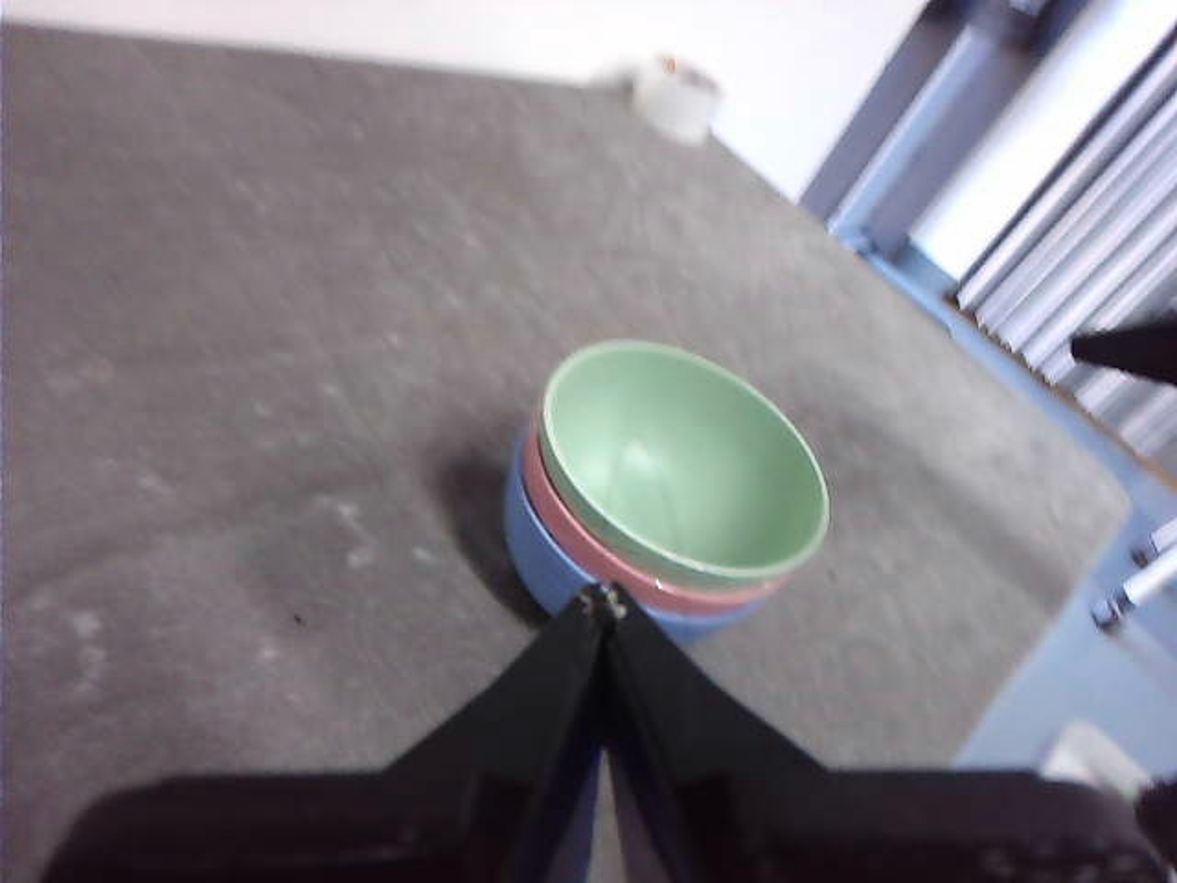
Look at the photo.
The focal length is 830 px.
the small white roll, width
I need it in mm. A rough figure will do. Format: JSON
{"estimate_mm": 122}
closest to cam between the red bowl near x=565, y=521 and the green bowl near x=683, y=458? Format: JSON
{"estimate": "red bowl"}
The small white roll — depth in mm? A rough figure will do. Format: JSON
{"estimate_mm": 1053}
